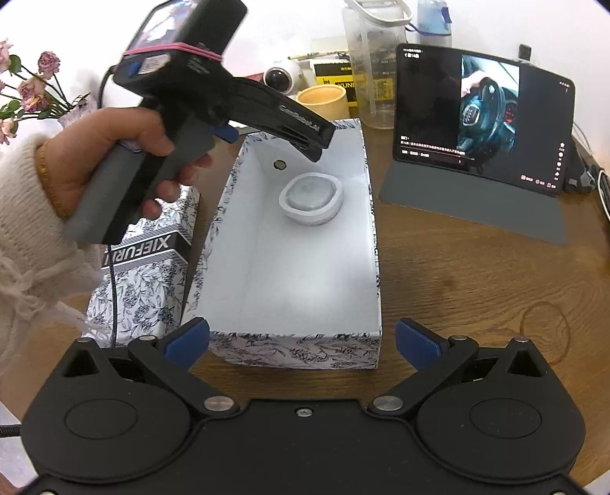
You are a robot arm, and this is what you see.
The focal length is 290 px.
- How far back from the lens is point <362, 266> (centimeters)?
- Roughly 32.6 cm
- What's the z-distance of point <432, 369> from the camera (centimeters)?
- Roughly 6.7 cm
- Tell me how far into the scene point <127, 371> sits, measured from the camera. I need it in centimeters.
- Roughly 7.2 cm
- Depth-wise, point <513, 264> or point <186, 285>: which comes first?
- Point <513, 264>
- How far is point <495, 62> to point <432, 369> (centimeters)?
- Roughly 42.8 cm
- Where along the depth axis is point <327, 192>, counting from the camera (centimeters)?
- Roughly 36.8 cm
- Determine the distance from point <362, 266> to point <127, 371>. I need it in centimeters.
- Roughly 28.2 cm
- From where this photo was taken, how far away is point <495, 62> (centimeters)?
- Roughly 27.4 cm
